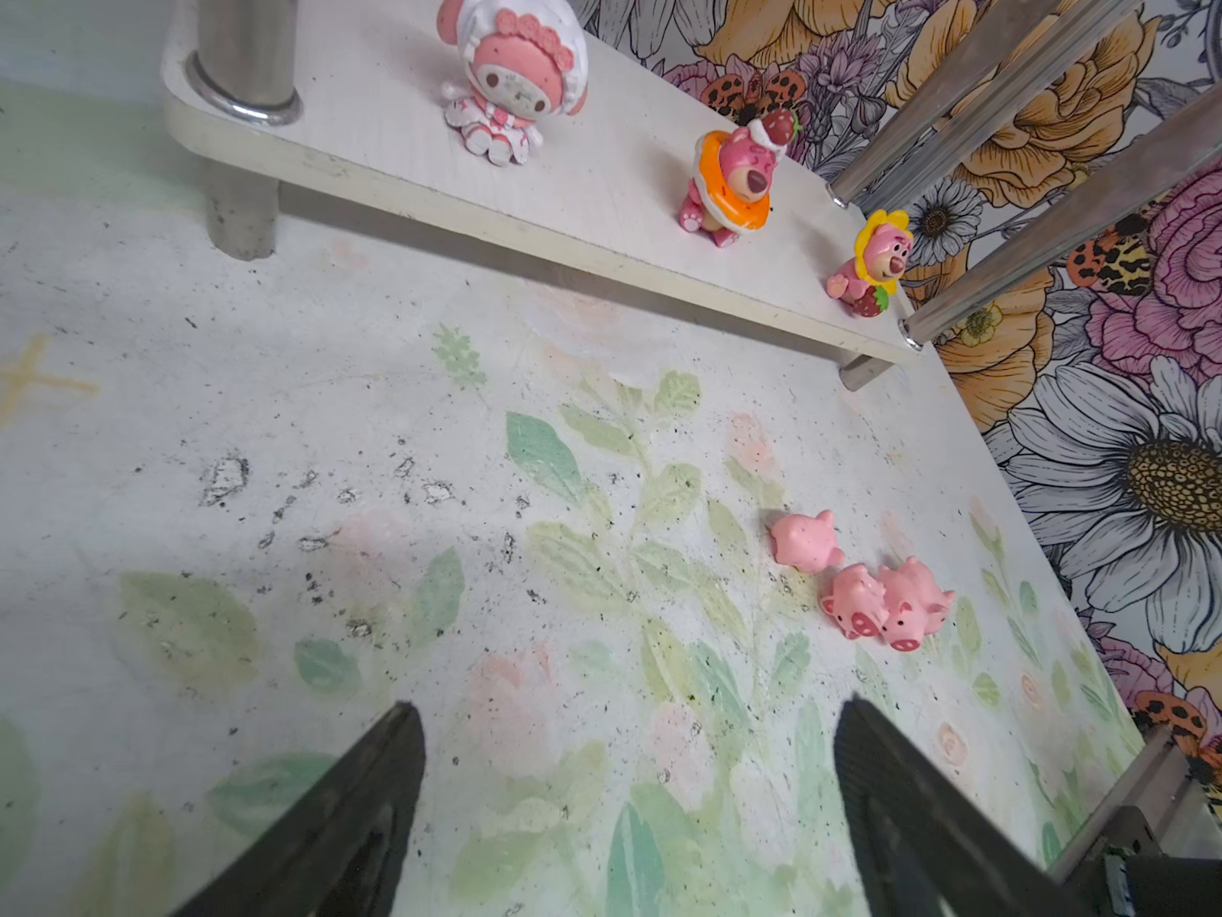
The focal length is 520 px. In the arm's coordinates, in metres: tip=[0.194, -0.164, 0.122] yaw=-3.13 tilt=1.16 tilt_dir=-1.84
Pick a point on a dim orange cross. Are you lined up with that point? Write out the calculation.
Dim orange cross: pixel (29, 377)
Where the gripper would land if lowered straight down: (442, 781)
Error right in the picture ≈ -0.147 m
Error up in the picture ≈ 0.095 m
Picture right, in the arm's axes = (cos(yaw), sin(yaw)) = (cos(-3.13), sin(-3.13)) = (-1.000, -0.012)
Picture up, in the arm's axes = (-sin(yaw), cos(yaw)) = (0.012, -1.000)
Move = error right × picture right + error up × picture up = -0.147 × (-1.000, -0.012) + 0.095 × (0.012, -1.000) = (0.148, -0.093) m
New position = tip + move = (0.194, -0.164) + (0.148, -0.093) = (0.342, -0.257) m
Length of the move = √(0.148² + (-0.093)²) = 0.175 m
Lined up (within 0.02 m)? 0.175 ≥ 0.02, so no
